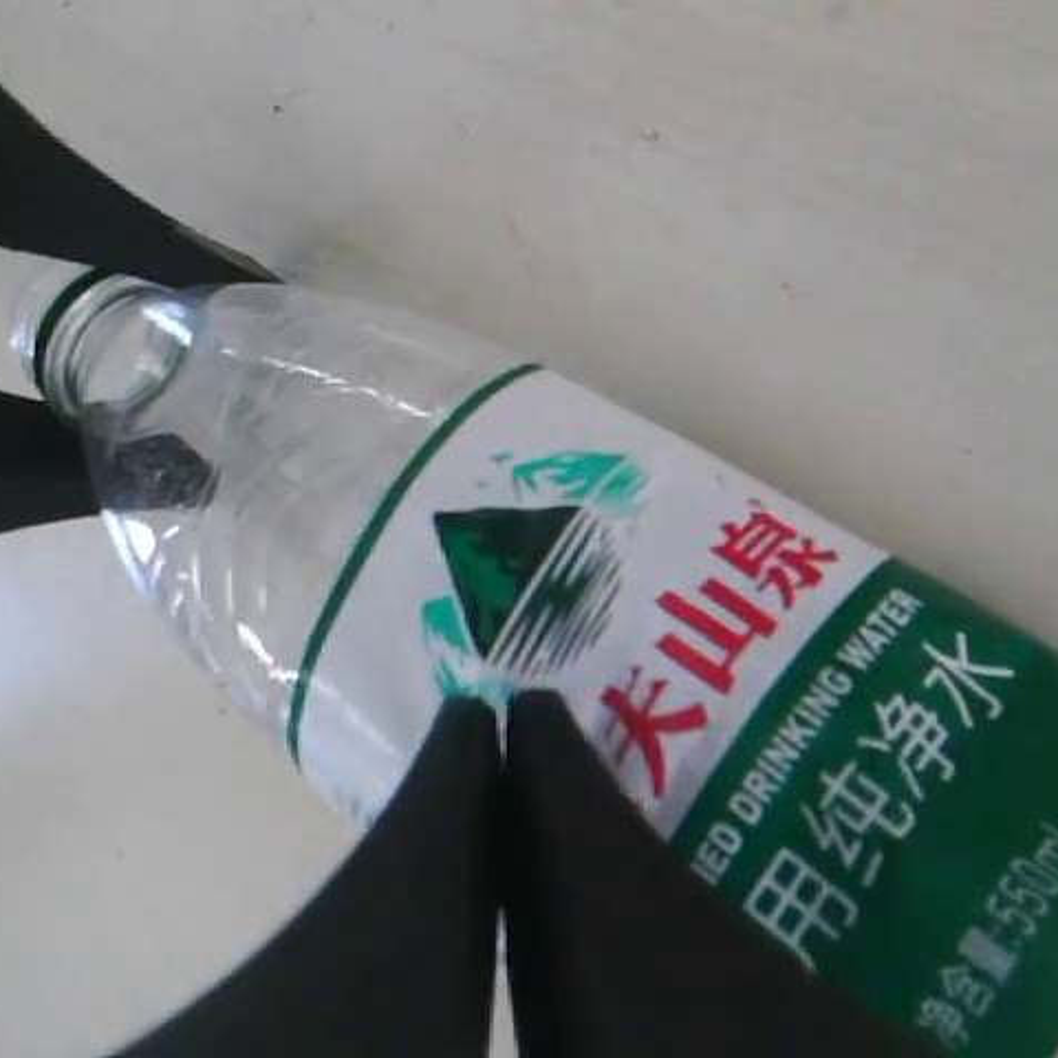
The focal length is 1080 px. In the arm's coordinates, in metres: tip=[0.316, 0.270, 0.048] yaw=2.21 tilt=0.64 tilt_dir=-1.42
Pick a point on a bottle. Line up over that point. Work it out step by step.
Bottle: pixel (913, 750)
Where the gripper would land: (691, 670)
Offset right in the image ~ 0.041 m
Offset up in the image ~ 0.008 m (measured parallel to the ground, though from here the point appears below the landing spot)
Image right, in the arm's axes = (cos(yaw), sin(yaw)) = (cos(2.21), sin(2.21)) = (-0.597, 0.803)
Image up, in the arm's axes = (-sin(yaw), cos(yaw)) = (-0.803, -0.597)
Move = offset right * image right + offset up * image up = 0.041 * (-0.597, 0.803) + 0.008 * (-0.803, -0.597) = (-0.031, 0.028) m
New position = tip + move = (0.316, 0.270) + (-0.031, 0.028) = (0.285, 0.298) m
Distance to move = sqrt((-0.031)**2 + 0.028**2) = 0.042 m
Lined up before moving (within 0.02 m)? 0.042 >= 0.02, so no
